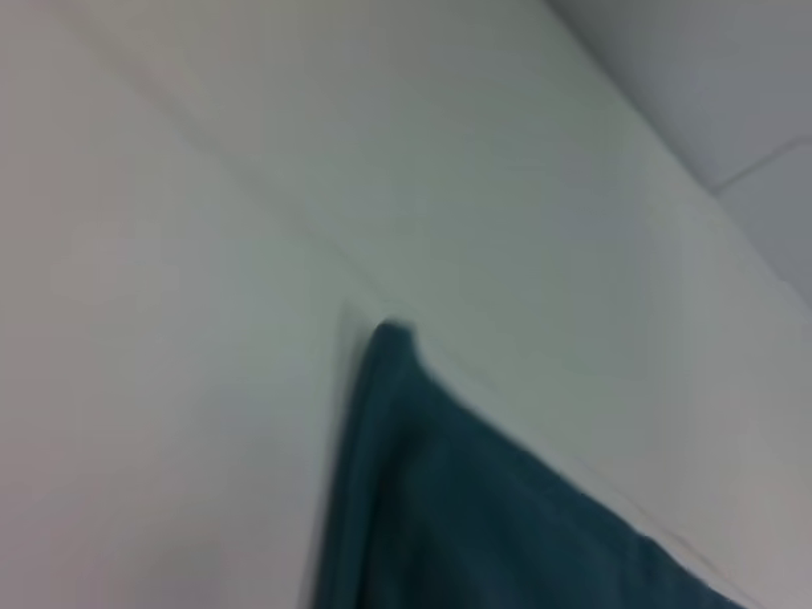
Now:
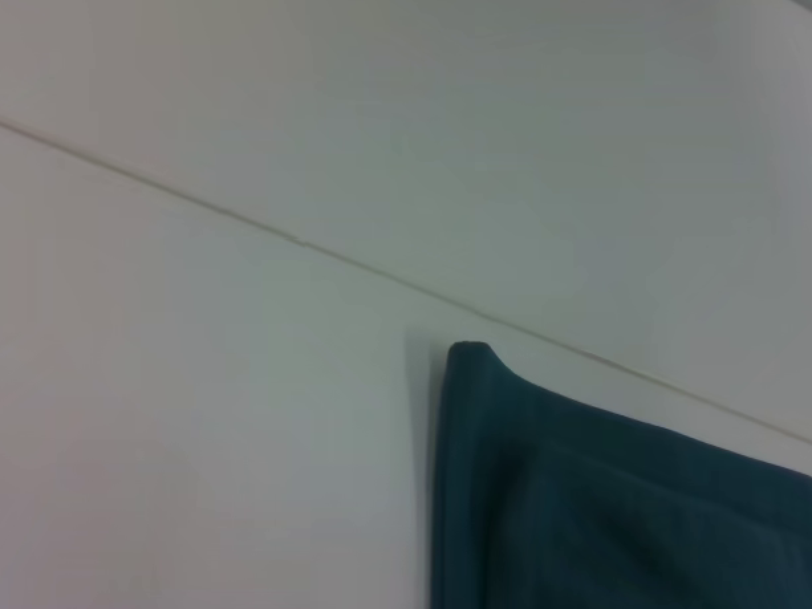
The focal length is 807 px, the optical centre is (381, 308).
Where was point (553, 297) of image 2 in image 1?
[461, 315]
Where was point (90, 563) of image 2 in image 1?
[52, 395]
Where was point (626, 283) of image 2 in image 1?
[517, 325]
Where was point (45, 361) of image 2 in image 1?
[38, 212]
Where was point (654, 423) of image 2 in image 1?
[521, 441]
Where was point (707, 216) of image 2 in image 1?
[583, 296]
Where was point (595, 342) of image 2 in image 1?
[486, 362]
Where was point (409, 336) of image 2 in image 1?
[344, 304]
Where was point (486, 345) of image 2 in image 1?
[409, 332]
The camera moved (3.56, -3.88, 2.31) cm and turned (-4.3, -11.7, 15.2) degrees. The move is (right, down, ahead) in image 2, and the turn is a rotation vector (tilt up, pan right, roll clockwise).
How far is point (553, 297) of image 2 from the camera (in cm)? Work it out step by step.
In image 1: (461, 315)
Lens distortion: small
With the camera's turn undone = (461, 315) rotated by (4.3, 11.7, -15.2) degrees = (623, 209)
Disparity in y = 209 − 297 = -88 px
Pixels from centre = 209 − 308 = -99 px
Depth = (focal length × move down − pixels from centre × move ahead) ÷ disparity = (807 × (-3.88) − (-99) × 2.31) ÷ (-88) = (-3131.16 − (-228.69)) ÷ (-88) = -2902.47 ÷ (-88) = 33.0 cm
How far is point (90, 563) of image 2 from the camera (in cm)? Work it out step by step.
In image 1: (52, 395)
Lens distortion: small
With the camera's turn undone = (52, 395) rotated by (4.3, 11.7, -15.2) degrees = (256, 388)
Disparity in y = 388 − 563 = -175 px
Pixels from centre = 388 − 308 = 80 px
Depth = (focal length × move down − pixels from centre × move ahead) ÷ disparity = (807 × (-3.88) − 80 × 2.31) ÷ (-175) = (-3131.16 − 184.8) ÷ (-175) = -3315.96 ÷ (-175) = 18.9 cm
